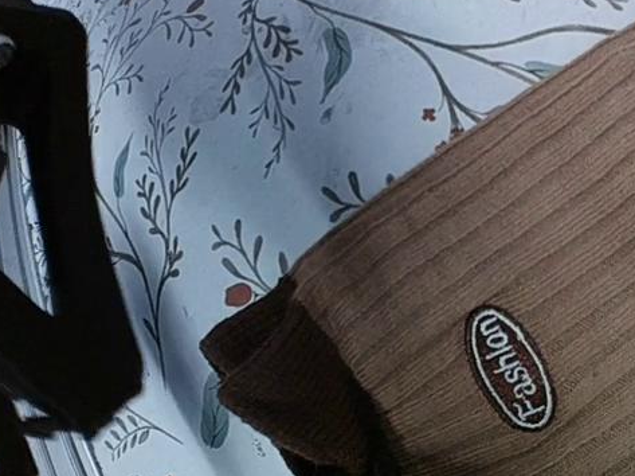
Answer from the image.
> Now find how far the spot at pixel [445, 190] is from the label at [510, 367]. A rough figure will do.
4 cm
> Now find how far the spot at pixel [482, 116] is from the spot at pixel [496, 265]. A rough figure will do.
4 cm
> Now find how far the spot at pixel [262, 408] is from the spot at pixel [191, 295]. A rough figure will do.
6 cm
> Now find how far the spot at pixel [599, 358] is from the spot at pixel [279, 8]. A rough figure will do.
15 cm
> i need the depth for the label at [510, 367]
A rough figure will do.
8 cm
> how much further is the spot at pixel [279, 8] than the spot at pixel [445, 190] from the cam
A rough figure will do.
5 cm
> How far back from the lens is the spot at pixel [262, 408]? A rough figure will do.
9 cm
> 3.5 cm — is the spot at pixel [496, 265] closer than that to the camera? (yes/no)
no
